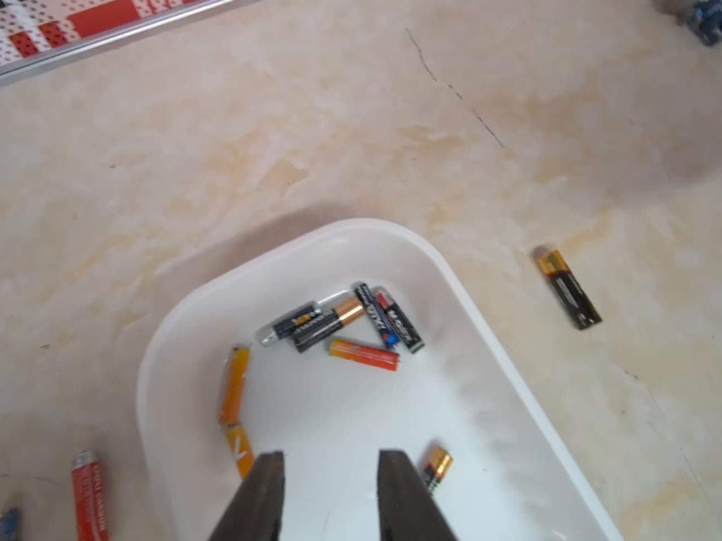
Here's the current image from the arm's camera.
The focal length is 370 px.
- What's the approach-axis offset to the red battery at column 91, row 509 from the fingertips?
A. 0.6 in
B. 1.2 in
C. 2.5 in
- C.
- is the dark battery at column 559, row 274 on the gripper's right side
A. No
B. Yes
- B.
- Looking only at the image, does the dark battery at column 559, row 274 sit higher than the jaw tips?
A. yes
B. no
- A.
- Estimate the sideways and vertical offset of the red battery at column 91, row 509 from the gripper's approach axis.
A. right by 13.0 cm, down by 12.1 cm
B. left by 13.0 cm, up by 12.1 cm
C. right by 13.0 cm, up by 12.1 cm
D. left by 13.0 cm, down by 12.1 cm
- D.
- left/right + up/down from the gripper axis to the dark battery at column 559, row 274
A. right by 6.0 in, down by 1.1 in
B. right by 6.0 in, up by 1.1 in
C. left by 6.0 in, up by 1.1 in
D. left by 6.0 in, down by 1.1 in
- A.
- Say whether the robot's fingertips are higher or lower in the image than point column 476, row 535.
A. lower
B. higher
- B.
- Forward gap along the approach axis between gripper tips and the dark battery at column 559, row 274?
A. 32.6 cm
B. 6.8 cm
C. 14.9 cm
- C.
